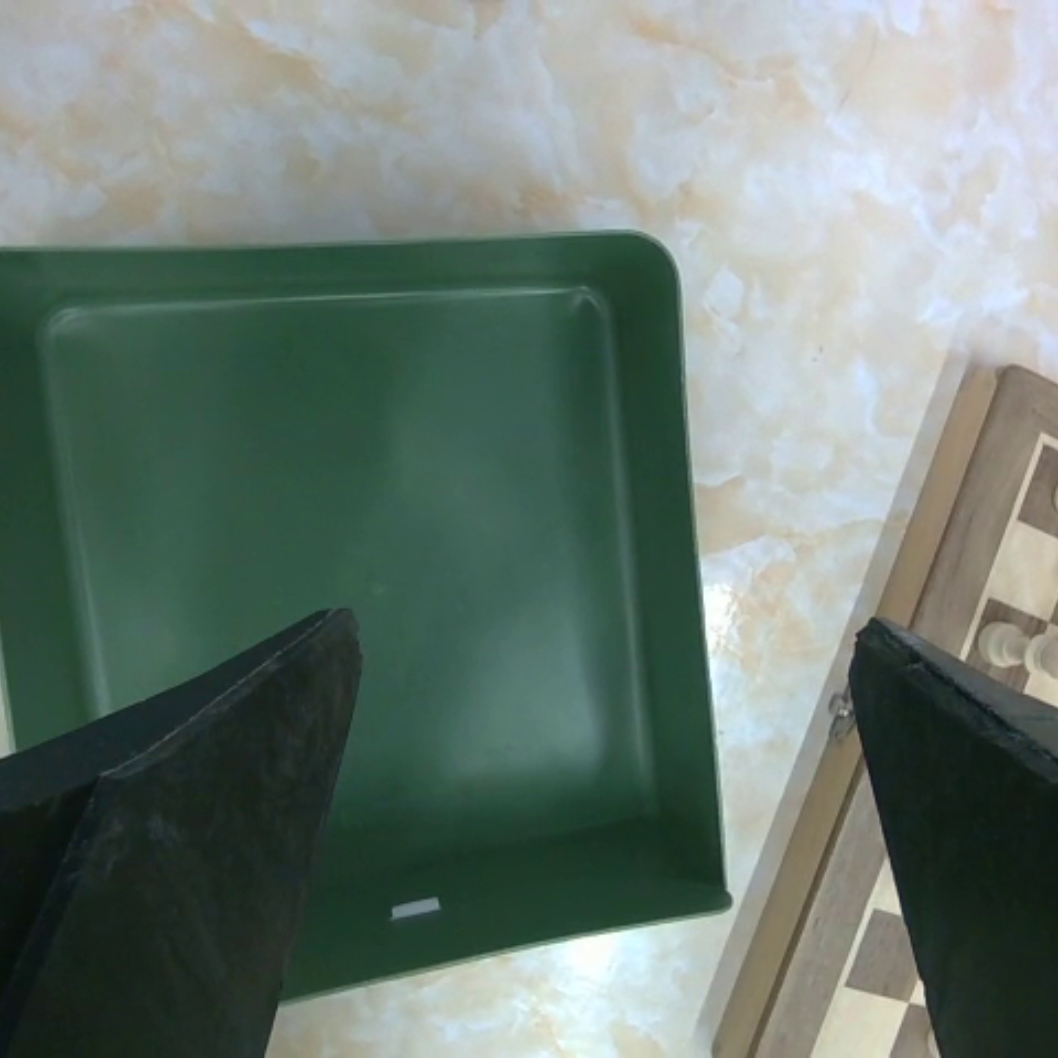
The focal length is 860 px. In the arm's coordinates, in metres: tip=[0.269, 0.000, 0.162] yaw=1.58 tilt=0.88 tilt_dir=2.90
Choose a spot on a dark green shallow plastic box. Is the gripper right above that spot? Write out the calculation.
Dark green shallow plastic box: pixel (417, 435)
Going straight down, the gripper lands at: (477, 577)
Error right in the picture: about -0.020 m
Error up in the picture: about 0.047 m
Picture right, in the arm's axes = (cos(yaw), sin(yaw)) = (cos(1.58), sin(1.58)) = (-0.009, 1.000)
Picture up, in the arm's axes = (-sin(yaw), cos(yaw)) = (-1.000, -0.009)
Move = error right * picture right + error up * picture up = -0.020 * (-0.009, 1.000) + 0.047 * (-1.000, -0.009) = (-0.047, -0.020) m
Goal = tip + move = (0.269, 0.000) + (-0.047, -0.020) = (0.222, -0.020) m
Distance to move = sqrt((-0.047)^2 + (-0.020)^2) = 0.051 m
Lined up (within 0.02 m)? 0.051 >= 0.02, so no
